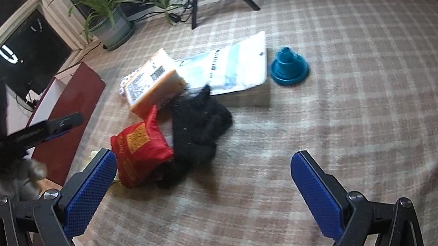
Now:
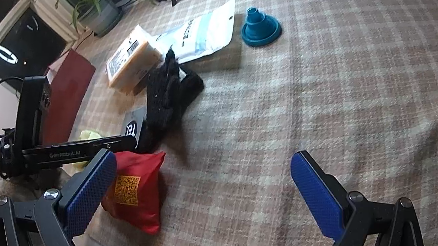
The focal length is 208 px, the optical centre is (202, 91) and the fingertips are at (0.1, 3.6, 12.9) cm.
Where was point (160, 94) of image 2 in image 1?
[190, 128]
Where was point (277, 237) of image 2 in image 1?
out of view
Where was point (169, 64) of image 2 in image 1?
[208, 101]
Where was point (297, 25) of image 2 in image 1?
[324, 67]
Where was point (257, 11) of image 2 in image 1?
[289, 51]
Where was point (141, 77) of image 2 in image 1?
[163, 104]
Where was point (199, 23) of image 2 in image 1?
[227, 55]
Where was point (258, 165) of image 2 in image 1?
[288, 202]
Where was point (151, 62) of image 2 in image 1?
[175, 90]
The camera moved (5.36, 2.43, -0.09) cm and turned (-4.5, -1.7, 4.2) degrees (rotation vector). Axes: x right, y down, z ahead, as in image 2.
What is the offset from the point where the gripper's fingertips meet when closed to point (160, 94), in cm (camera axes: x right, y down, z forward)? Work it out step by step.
Match in image 1: (190, 128)
Lens distortion: small
Without the rotation = (190, 128) rotated by (4.5, 1.7, -4.2) degrees = (198, 112)
Disparity in x = 198 − 160 = 38 px
Pixels from centre = 198 − 202 = -4 px
Depth = (focal length × move right − pixels from centre × move ahead) / disparity = (208 × 5.36 − (-4) × (-0.09)) / 38 = (1114.88 − 0.36) / 38 = 1114.52 / 38 = 29.3 cm
Right of the camera = (x − centre x) × depth / focal length = (160 − 202) × 29.3 / 208 = -5.9 cm
Down from the camera = (y − centre y) × depth / focal length = (94 − 91) × 29.3 / 208 = 0.4 cm
Offset = (right, down, depth) − fingertips = (-5.9, 0.4, 29.3) − (0.1, 3.6, 12.9) = (-6.0, -3.2, 16.4) cm
Would the fingertips close on that exact spot? no
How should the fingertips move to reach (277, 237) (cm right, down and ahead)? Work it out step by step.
Match in image 1: out of view, so can't triangulate
Depth ≈ 15.0 cm
Right of the camera ≈ 7.1 cm
Down from the camera ≈ 13.7 cm
Offset = (right, down, depth) − fingertips = (7.1, 13.7, 15.0) − (0.1, 3.6, 12.9) = (7.0, 10.1, 2.1) cm
Would the fingertips close on that exact spot? no
